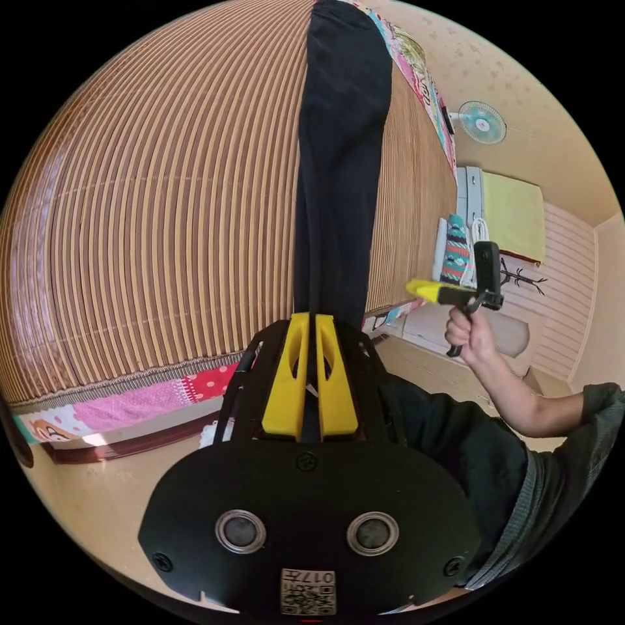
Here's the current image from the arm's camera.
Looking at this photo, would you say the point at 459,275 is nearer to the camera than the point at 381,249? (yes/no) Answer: no
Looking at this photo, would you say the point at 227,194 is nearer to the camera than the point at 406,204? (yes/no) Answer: yes
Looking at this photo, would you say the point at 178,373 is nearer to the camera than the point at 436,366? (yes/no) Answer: yes
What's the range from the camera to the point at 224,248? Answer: 13.4 cm
